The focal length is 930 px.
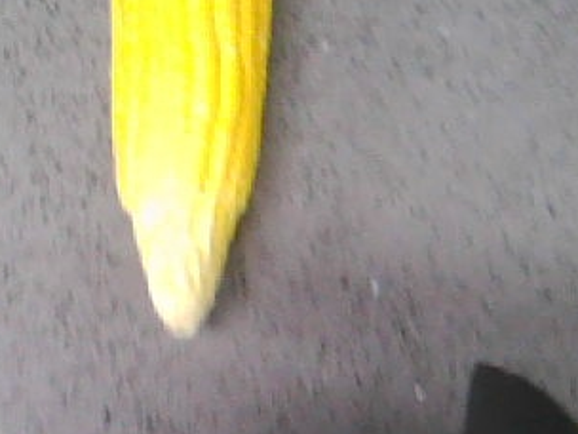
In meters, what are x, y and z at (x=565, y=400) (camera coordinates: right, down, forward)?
(0.078, 0.053, 0.284)

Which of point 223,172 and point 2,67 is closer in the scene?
point 223,172

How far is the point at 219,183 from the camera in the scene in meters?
0.256

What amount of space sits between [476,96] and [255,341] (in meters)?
0.107

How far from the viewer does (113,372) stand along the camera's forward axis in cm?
27.2

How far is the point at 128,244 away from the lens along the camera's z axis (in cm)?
28.4

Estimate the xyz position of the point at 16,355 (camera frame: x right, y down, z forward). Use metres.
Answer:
(-0.080, 0.041, 0.270)

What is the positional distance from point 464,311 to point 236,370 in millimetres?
70

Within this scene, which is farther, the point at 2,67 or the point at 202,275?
the point at 2,67

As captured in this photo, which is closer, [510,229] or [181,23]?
[181,23]

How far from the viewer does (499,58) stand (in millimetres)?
317

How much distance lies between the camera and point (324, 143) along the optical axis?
11.86 inches

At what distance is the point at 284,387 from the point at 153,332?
0.137 feet

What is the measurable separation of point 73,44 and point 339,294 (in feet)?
0.388

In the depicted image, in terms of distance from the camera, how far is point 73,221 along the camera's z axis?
284mm

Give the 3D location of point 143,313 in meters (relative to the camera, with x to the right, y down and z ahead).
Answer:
(-0.043, 0.029, 0.278)

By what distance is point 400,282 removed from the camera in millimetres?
290

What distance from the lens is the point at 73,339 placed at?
0.273 meters

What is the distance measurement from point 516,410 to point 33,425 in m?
0.186

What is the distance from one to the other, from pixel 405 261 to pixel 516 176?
4.5 cm

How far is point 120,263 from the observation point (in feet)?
0.924
